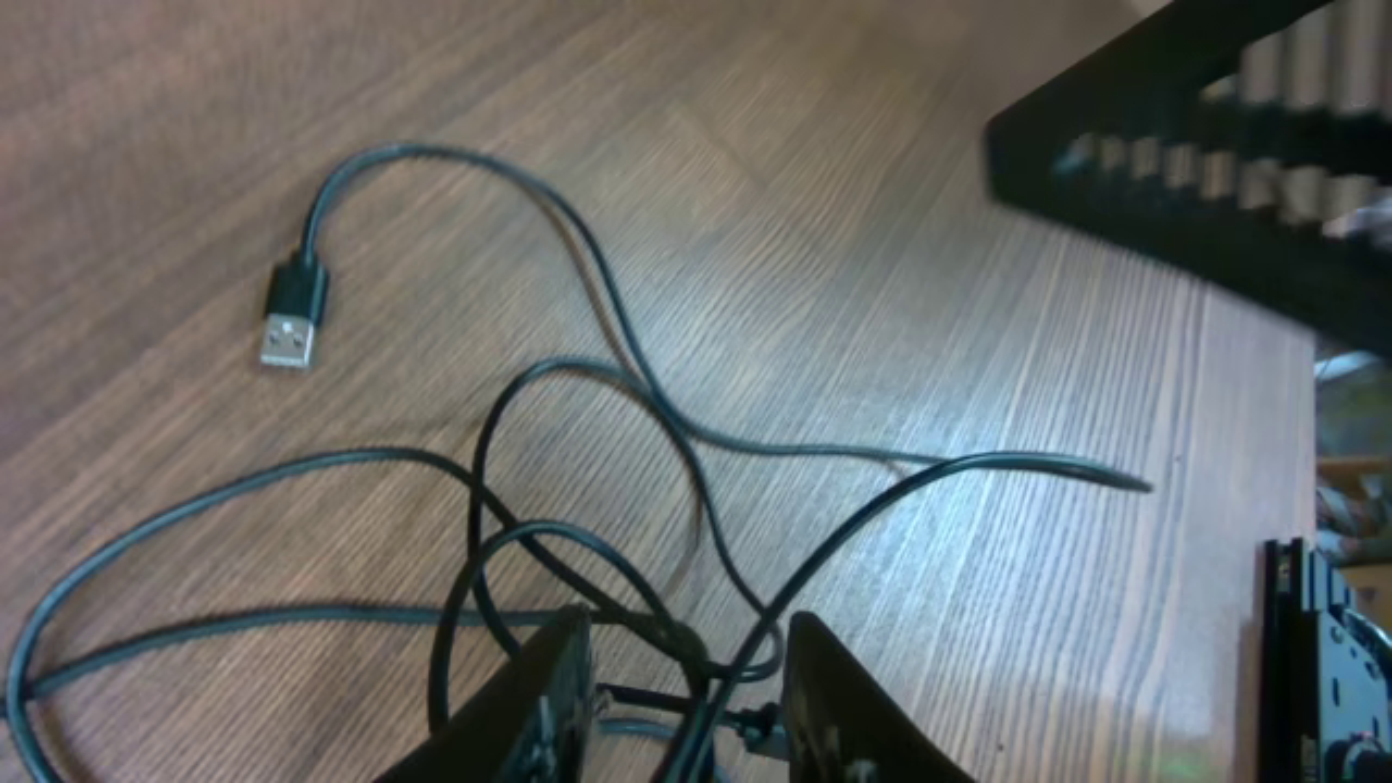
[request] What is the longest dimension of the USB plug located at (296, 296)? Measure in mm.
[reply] 31 mm.
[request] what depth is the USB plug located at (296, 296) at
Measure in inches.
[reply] 7.8 in.
